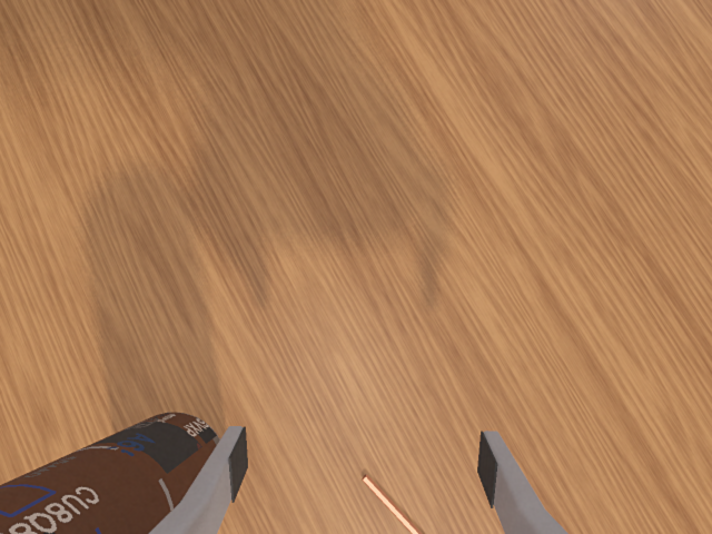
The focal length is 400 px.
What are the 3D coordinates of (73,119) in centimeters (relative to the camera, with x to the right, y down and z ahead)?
(-14.9, -7.8, 21.3)

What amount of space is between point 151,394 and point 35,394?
58mm

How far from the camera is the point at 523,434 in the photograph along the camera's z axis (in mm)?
186

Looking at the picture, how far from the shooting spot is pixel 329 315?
0.195m

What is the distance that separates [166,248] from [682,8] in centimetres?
29.5

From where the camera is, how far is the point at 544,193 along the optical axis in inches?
7.87

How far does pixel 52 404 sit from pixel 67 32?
196 mm

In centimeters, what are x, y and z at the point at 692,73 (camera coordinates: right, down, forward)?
(17.3, -9.9, 20.6)

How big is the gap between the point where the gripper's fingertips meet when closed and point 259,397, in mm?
79

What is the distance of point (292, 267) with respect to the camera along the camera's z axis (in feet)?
0.653

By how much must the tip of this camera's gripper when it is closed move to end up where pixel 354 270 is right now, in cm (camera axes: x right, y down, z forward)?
(-0.3, -5.6, 7.0)

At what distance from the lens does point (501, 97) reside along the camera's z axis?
0.680 feet

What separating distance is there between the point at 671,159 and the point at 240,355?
0.768 feet

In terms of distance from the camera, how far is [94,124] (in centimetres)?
21.2

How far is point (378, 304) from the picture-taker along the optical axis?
0.195 metres

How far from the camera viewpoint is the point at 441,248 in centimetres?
19.8

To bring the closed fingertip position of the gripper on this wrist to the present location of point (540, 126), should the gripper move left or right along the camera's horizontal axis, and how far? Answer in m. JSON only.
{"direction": "right", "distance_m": 0.092}

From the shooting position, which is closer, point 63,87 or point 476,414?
point 476,414

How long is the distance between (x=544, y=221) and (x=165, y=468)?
194 mm

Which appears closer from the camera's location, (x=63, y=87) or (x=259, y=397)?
(x=259, y=397)

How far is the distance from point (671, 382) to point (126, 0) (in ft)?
1.117

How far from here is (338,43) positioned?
0.214 m

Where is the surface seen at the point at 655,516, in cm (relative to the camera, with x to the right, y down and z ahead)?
(13.4, 11.2, 17.9)
